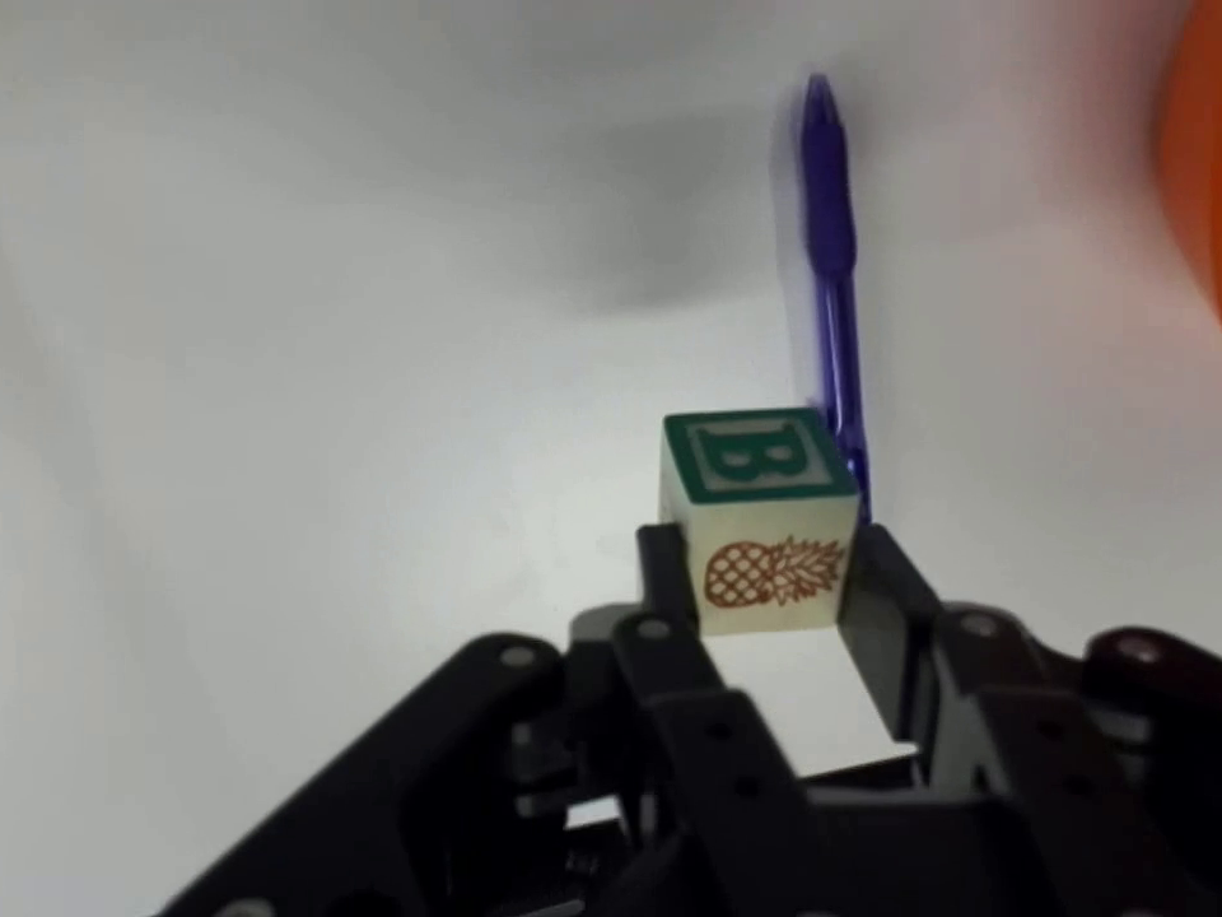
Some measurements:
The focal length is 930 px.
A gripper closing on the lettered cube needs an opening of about 3.0 cm.
